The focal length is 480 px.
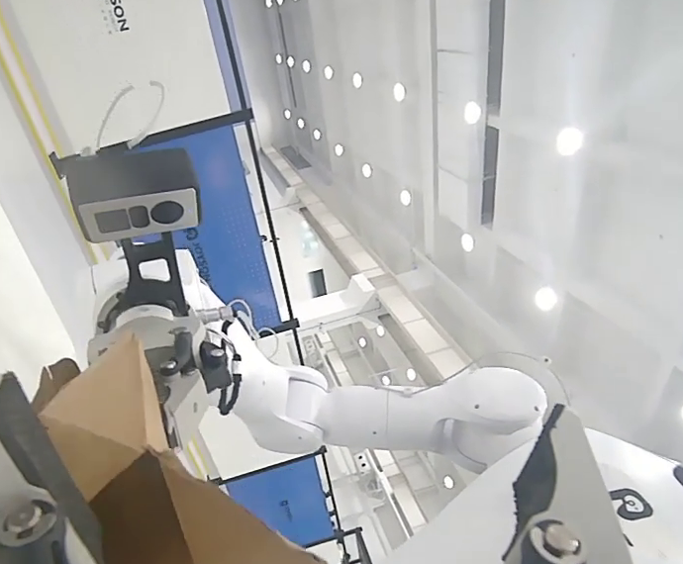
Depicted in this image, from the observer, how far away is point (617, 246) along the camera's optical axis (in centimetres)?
450.3

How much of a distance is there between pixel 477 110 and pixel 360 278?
264.7 centimetres

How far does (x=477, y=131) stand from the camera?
561.4 centimetres

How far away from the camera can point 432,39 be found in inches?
230.72

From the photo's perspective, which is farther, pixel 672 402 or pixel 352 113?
pixel 352 113

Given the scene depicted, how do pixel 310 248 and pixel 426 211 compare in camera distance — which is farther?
pixel 310 248

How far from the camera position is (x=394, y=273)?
7307 mm

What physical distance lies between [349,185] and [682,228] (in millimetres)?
4938

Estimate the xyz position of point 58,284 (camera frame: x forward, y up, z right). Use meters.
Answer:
(2.259, 0.004, -1.389)

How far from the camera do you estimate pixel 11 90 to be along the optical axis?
8.311ft

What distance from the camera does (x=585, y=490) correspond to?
9.2 centimetres

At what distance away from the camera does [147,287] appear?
12.86 inches

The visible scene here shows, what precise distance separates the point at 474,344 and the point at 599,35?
3.310 meters

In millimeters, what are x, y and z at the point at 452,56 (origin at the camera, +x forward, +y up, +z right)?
(5676, 2364, 1174)

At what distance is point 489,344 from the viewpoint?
19.543 feet

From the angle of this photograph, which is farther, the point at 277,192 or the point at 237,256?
the point at 277,192

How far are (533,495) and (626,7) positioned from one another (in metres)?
4.975

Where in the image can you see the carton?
[141,490]
